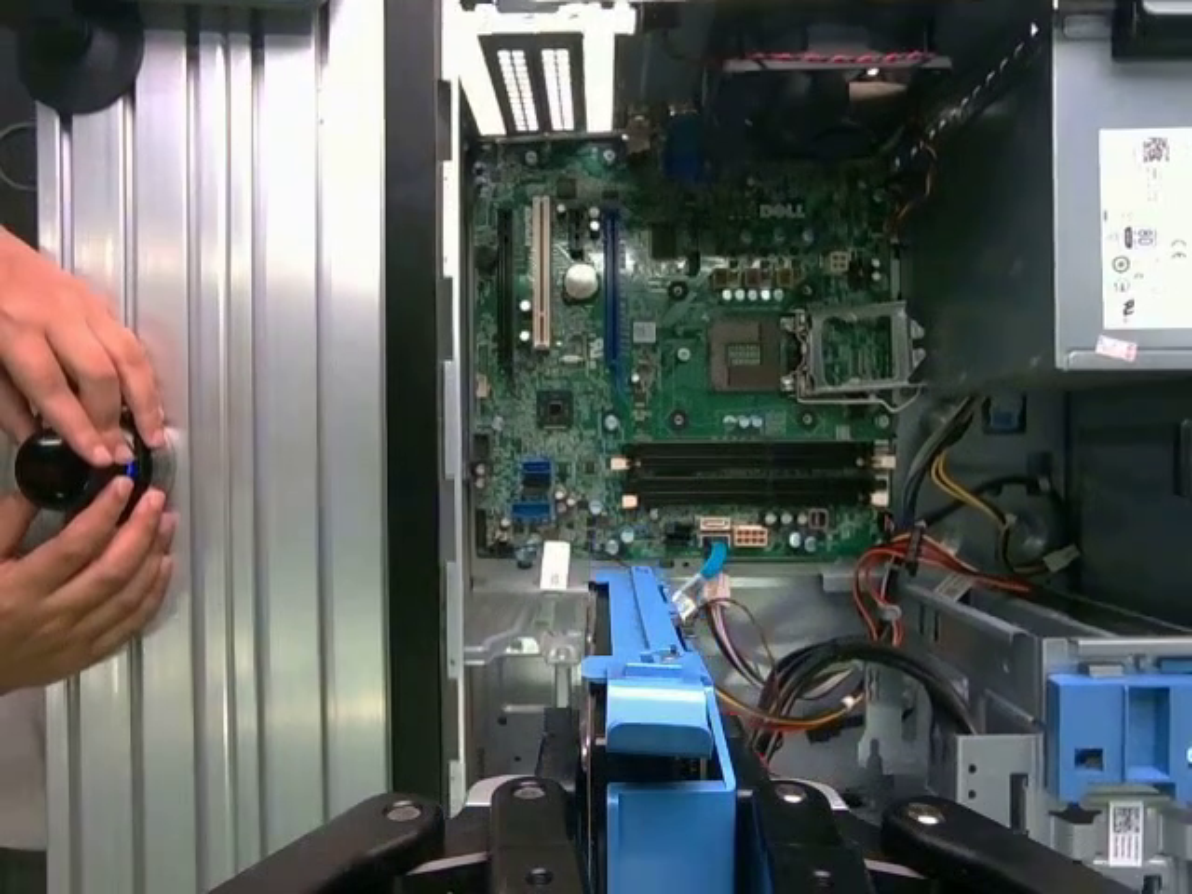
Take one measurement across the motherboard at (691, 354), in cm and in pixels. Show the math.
Real size ~ 21.7 cm
Edges: (691, 183), (691, 557)
Size in pixels = 557 - 183 = 374 px
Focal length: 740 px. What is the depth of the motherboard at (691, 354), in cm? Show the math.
Depth = focal length * real size / size in pixels = 740 * 21.7 / 374 = 42.9 cm
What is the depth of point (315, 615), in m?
0.448
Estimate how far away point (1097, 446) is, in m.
0.404
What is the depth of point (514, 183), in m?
0.425
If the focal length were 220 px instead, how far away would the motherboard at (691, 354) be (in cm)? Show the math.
Depth = focal length * real size / size in pixels = 220 * 21.7 / 374 = 12.8 cm
